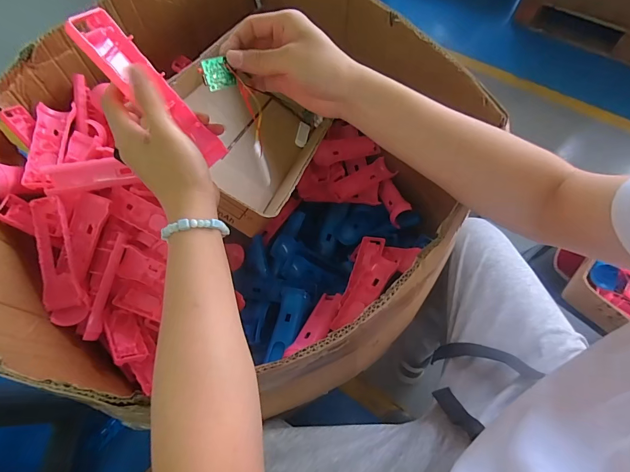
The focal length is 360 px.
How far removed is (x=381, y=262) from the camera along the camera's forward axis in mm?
603

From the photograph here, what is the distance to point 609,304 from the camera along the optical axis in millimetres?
517

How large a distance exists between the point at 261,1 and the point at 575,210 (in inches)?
25.63

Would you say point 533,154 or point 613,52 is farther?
point 613,52

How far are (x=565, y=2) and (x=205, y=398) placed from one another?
193.9cm

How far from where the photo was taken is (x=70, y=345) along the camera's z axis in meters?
0.47

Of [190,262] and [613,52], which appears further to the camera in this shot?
[613,52]

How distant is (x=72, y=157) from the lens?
532 millimetres

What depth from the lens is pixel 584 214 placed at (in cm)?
31.7

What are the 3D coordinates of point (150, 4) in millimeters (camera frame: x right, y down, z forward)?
(-286, -403, 621)

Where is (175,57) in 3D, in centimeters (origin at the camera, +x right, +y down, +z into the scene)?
(-27.7, -35.5, 70.9)

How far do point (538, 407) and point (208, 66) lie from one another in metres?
0.41

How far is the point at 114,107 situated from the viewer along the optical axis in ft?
0.98

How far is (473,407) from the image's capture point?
0.44 m

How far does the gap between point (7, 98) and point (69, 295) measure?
0.31m

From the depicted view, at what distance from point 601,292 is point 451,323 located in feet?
0.71

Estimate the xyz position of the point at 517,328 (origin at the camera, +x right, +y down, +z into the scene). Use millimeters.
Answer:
(279, 127, 490)

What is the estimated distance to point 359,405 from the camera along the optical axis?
96.9 cm

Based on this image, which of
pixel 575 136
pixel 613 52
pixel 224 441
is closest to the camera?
pixel 224 441

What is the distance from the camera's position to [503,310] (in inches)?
20.21

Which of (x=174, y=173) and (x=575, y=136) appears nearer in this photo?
(x=174, y=173)

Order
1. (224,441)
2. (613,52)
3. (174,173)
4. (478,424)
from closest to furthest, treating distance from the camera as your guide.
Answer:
(224,441)
(174,173)
(478,424)
(613,52)

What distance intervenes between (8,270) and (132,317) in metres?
0.16
